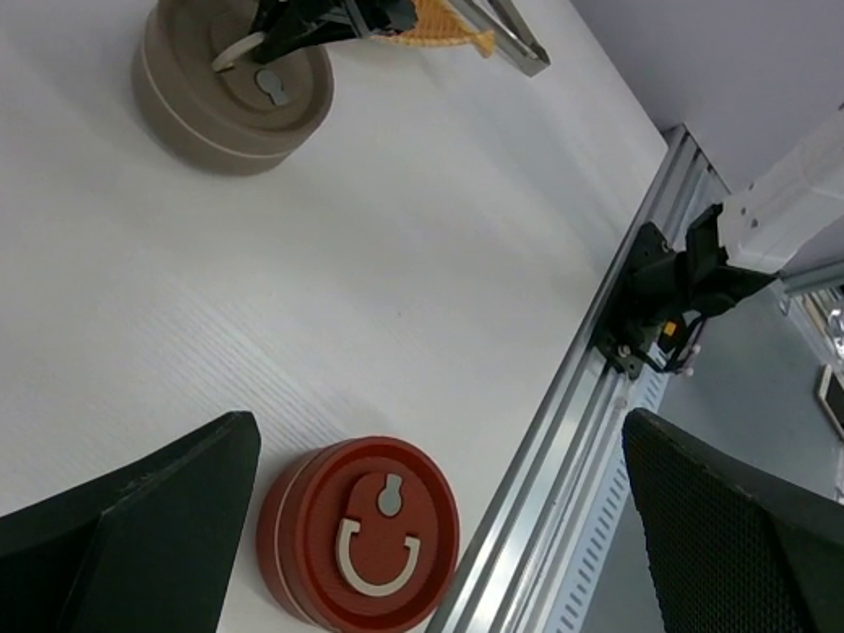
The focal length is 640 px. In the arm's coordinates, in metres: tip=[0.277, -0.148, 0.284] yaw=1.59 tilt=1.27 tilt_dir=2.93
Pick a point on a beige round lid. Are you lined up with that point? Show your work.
Beige round lid: at (236, 120)
Going straight down, the gripper lands at: (163, 501)
Offset right in the picture: about -0.002 m
Offset up in the picture: about 0.217 m
Picture right, in the arm's axes = (cos(yaw), sin(yaw)) = (cos(1.59), sin(1.59)) = (-0.019, 1.000)
Picture up, in the arm's axes = (-sin(yaw), cos(yaw)) = (-1.000, -0.019)
Move = offset right * picture right + offset up * picture up = -0.002 * (-0.019, 1.000) + 0.217 * (-1.000, -0.019) = (-0.217, -0.006) m
New position = tip + move = (0.277, -0.148) + (-0.217, -0.006) = (0.060, -0.154) m
Length of the move = sqrt((-0.217)^2 + (-0.006)^2) = 0.217 m
Lined up (within 0.02 m)? 0.217 >= 0.02, so no
